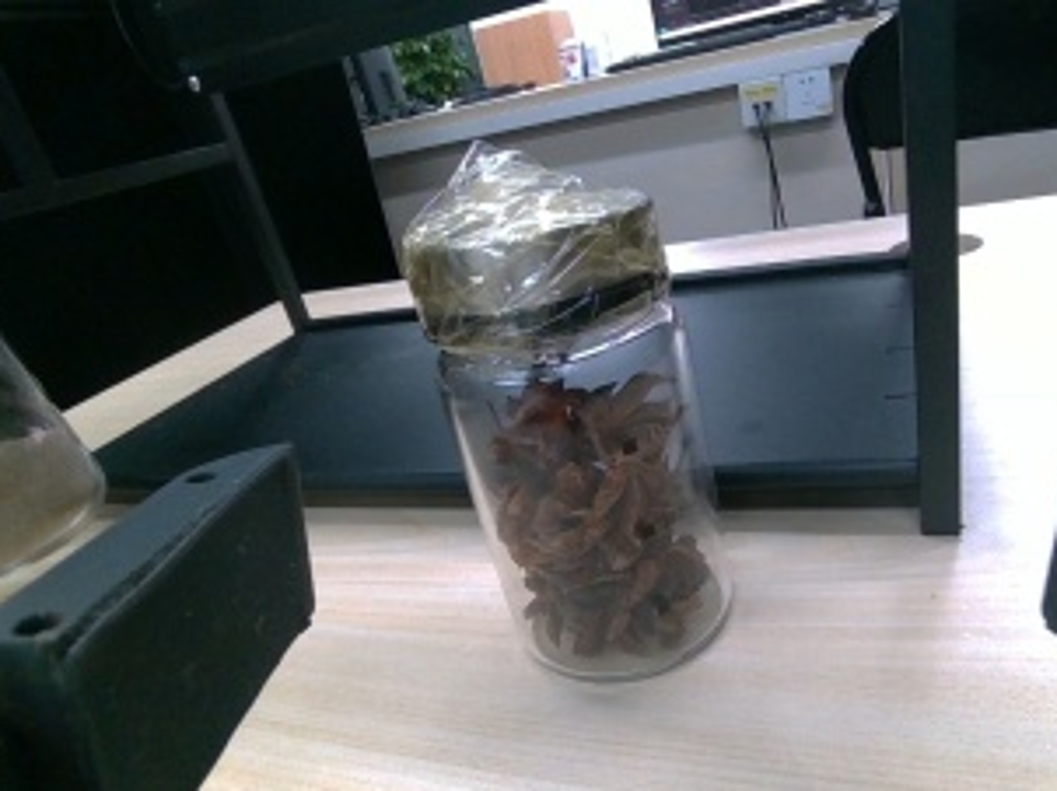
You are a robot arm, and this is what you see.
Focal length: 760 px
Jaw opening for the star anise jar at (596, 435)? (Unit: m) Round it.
That'd be about 0.06 m.
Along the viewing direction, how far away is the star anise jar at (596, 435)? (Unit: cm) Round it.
The depth is 19 cm.
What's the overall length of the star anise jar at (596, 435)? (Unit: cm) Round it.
Looks like 14 cm.
